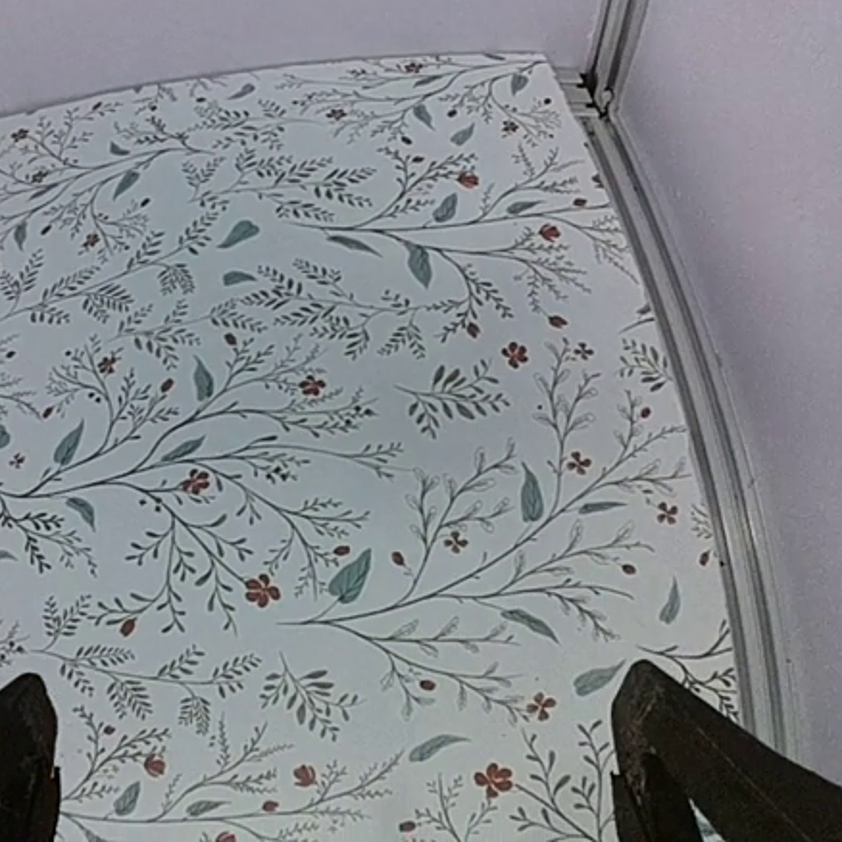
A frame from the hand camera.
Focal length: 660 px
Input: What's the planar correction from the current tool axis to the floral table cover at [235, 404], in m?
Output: 0.054 metres left, 0.095 metres down.
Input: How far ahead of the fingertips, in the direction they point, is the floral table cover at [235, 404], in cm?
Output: ~29.1 centimetres.
